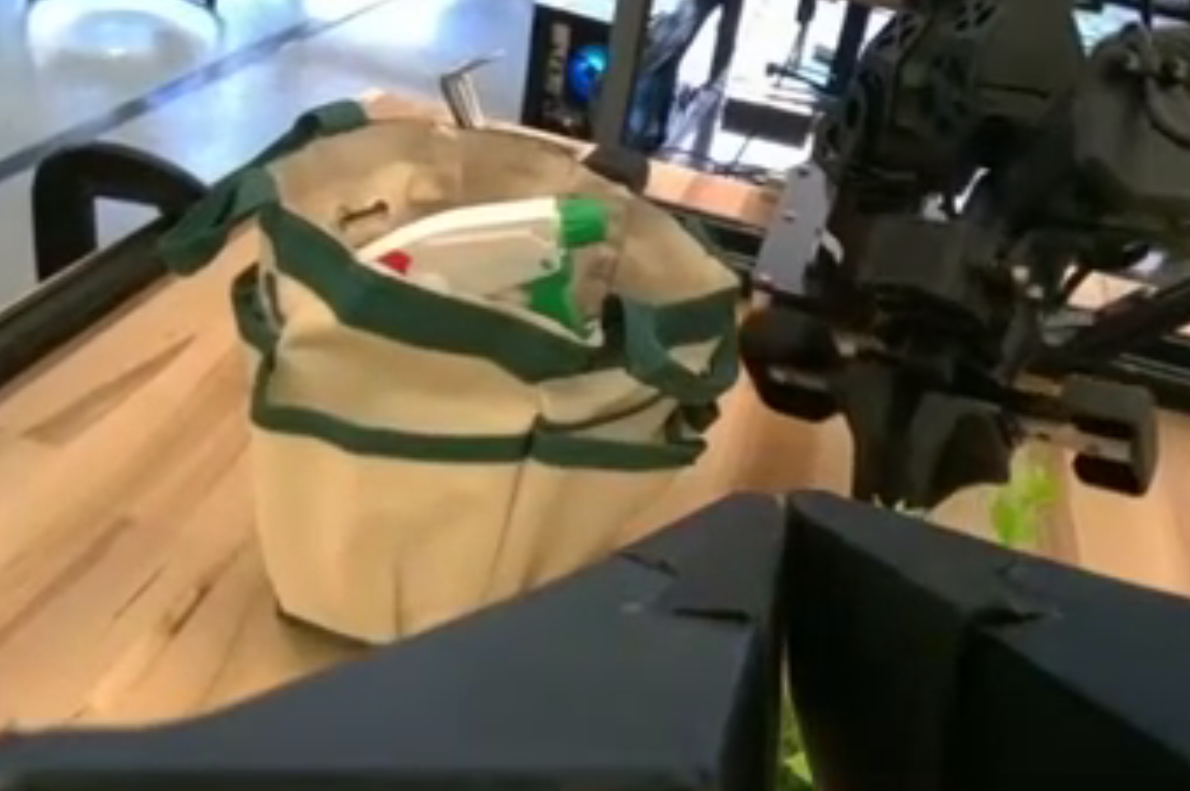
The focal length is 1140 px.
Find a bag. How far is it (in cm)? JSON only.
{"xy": [474, 432], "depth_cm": 35.8}
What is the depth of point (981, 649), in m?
0.062
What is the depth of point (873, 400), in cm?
47.8
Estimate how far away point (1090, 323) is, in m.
0.679
